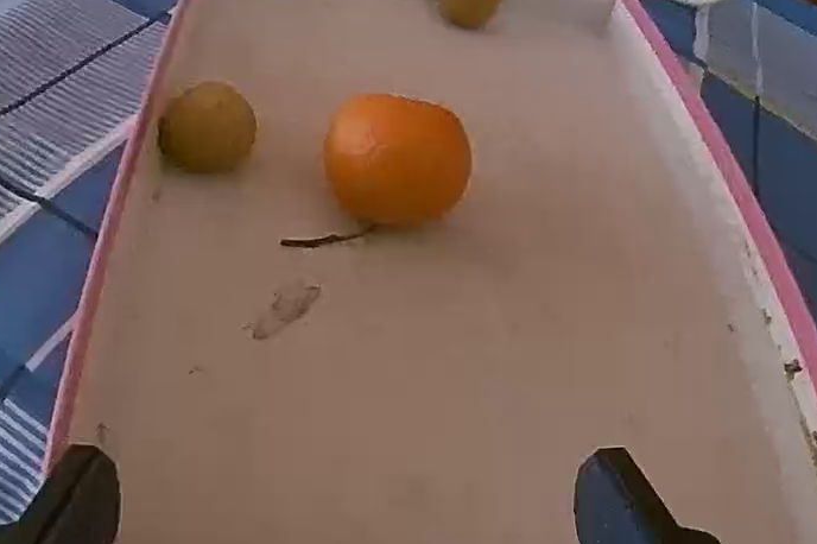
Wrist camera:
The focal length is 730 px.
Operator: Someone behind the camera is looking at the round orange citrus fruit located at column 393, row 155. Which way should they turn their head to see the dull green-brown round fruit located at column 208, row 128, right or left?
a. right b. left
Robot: b. left
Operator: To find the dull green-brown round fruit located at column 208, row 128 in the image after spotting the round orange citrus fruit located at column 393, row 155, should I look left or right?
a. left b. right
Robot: a. left
